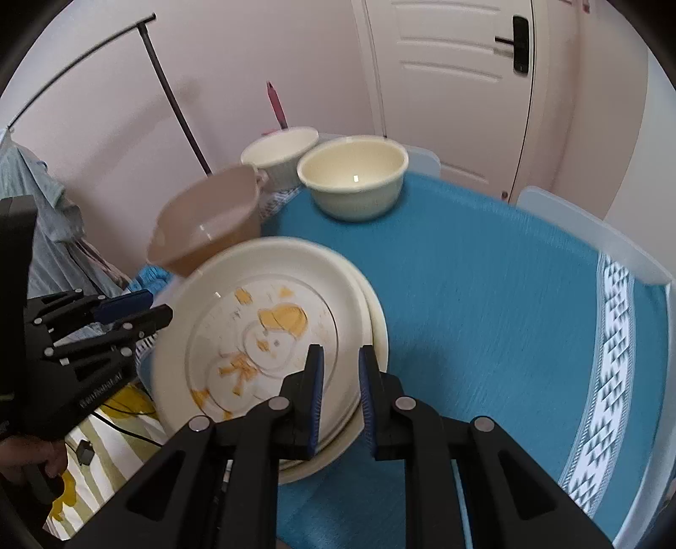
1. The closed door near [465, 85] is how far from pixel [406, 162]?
103.5 cm
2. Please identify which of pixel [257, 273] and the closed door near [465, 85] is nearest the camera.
pixel [257, 273]
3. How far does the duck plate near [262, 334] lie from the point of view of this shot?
16.7 cm
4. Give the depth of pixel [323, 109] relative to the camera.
96.0 cm
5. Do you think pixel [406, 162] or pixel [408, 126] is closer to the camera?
pixel [406, 162]
